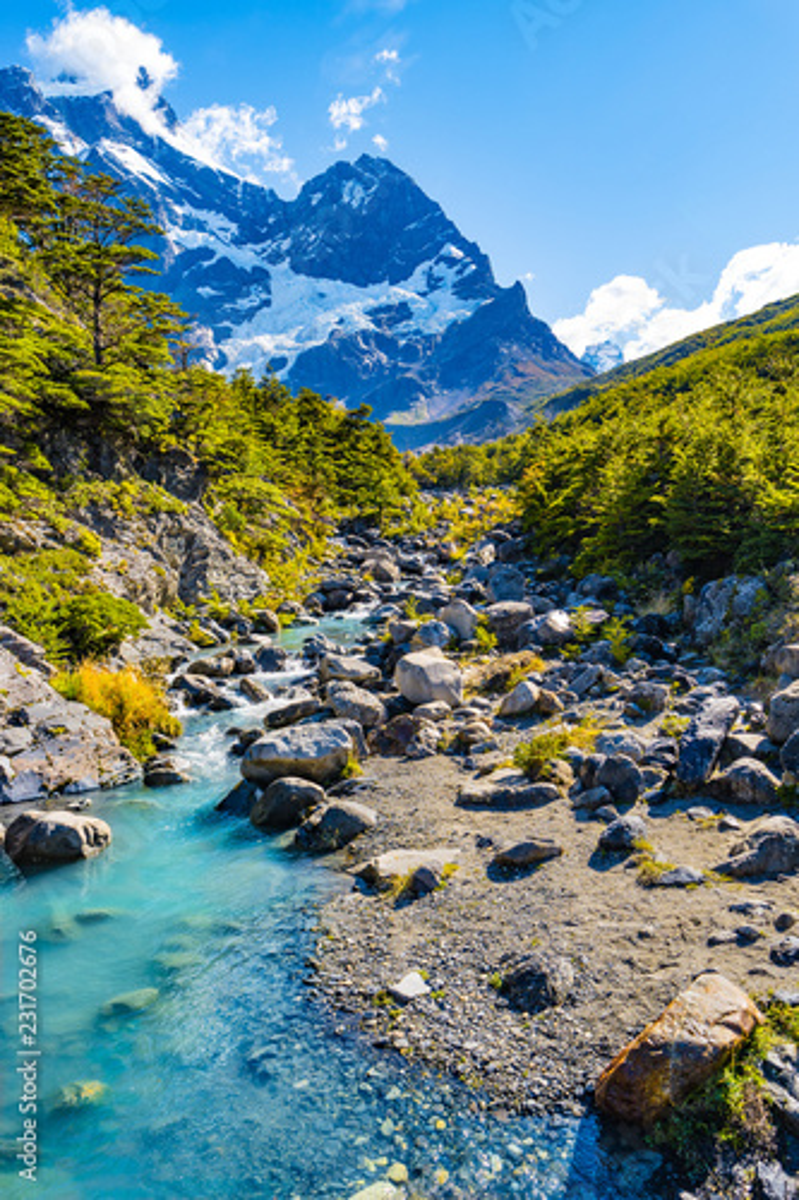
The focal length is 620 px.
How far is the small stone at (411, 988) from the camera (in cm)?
588.3
